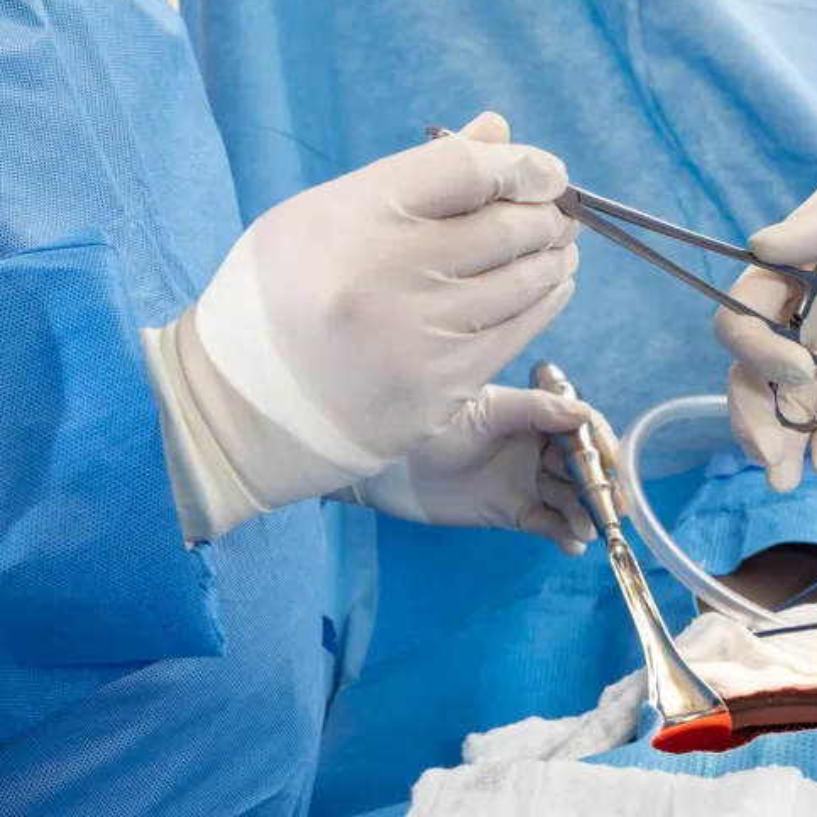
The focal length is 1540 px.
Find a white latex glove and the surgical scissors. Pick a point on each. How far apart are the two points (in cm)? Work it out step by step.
White latex glove: at (361, 323), depth: about 59.0 cm
Surgical scissors: at (806, 278), depth: about 66.0 cm
Offset in the image plane: about 18.5 cm
Depth offset = 66.0 - 59.0 = 7.0 cm
Total distance = sqrt(offset in the image plane^2 + depth offset^2) = sqrt(18.5^2 + 7.0^2) = 19.8 cm
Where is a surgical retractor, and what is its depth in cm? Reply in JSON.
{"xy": [658, 647], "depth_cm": 67.2}
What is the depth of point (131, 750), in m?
0.645
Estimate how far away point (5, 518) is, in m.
0.551
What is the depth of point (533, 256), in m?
0.644
